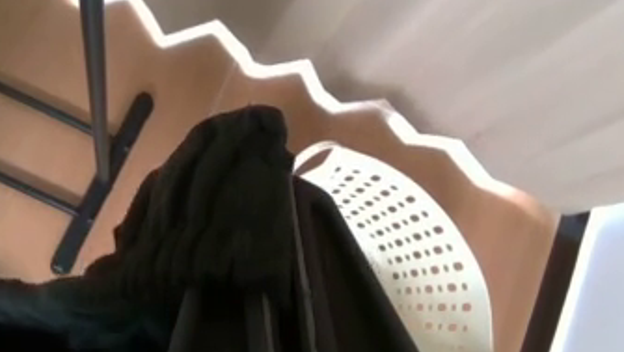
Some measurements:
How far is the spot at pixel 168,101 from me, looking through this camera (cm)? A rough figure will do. 126
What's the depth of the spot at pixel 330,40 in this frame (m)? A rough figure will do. 1.16
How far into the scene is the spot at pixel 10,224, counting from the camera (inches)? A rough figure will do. 43
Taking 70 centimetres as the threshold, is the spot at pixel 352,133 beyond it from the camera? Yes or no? Yes
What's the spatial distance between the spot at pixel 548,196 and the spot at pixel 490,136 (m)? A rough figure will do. 0.26
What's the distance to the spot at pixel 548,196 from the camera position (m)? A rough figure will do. 1.43
